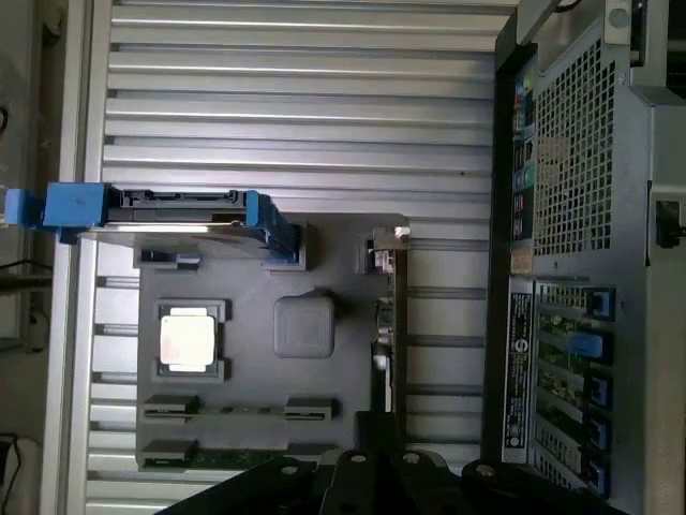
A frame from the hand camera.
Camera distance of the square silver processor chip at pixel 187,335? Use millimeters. 324
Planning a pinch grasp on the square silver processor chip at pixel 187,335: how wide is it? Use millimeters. 42
